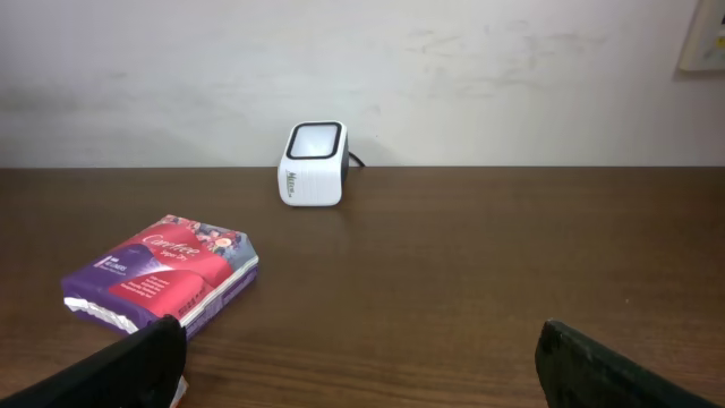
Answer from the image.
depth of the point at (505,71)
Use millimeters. 539 mm
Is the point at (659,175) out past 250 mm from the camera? yes
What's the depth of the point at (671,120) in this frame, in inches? 21.0 in
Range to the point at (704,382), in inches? 10.0 in
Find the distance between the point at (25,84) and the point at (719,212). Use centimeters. 111.3 cm
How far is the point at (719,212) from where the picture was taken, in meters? 0.440 m
